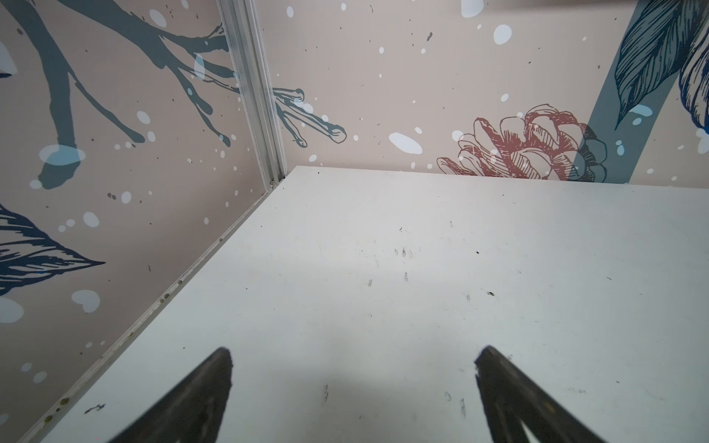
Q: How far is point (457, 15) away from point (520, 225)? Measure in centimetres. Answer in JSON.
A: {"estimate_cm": 29.4}
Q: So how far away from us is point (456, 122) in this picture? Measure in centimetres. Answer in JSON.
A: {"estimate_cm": 43.0}
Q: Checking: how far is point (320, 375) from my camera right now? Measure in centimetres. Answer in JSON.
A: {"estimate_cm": 19.7}
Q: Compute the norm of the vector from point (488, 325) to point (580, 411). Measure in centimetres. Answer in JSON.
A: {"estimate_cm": 7.2}
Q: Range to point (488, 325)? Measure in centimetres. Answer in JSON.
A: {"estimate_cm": 22.3}
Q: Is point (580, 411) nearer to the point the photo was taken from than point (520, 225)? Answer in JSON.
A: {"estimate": true}
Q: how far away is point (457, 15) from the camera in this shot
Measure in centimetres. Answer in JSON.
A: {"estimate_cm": 36.1}
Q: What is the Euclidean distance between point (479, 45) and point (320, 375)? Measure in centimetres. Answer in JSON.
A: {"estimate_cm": 45.2}
